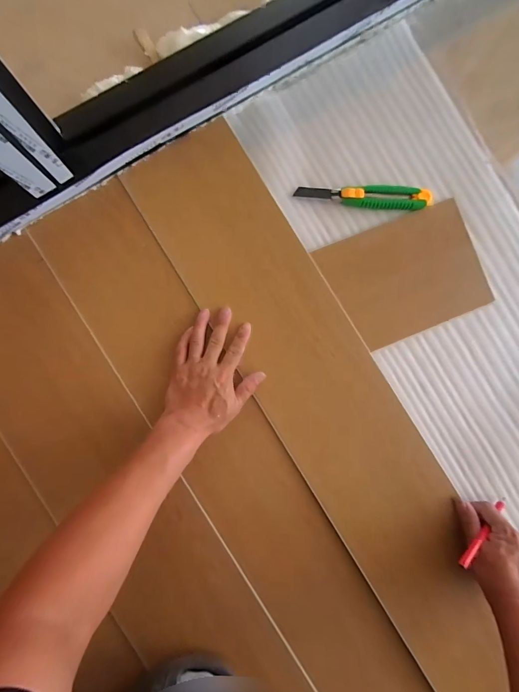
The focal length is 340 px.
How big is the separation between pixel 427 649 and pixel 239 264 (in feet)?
2.063

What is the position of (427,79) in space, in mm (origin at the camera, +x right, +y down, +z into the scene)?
(267, -424, 540)

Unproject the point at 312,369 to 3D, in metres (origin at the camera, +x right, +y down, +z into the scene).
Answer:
(0.079, 0.036, 0.511)

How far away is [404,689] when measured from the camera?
52.6cm

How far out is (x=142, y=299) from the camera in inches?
19.60

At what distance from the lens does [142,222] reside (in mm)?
505

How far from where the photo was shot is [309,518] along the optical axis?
0.513m

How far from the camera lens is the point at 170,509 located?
0.499 m

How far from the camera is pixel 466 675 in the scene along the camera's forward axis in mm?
480

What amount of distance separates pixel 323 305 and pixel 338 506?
0.990ft

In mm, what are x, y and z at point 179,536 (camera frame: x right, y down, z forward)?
(-117, 279, 499)

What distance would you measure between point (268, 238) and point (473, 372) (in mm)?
387

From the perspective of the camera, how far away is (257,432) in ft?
1.670

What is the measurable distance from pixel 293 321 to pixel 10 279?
41.8 cm

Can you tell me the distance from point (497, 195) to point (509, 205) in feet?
0.078

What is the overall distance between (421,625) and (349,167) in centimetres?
69.4

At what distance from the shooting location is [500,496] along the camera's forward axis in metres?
0.535

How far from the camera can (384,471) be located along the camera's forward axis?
50.6 centimetres
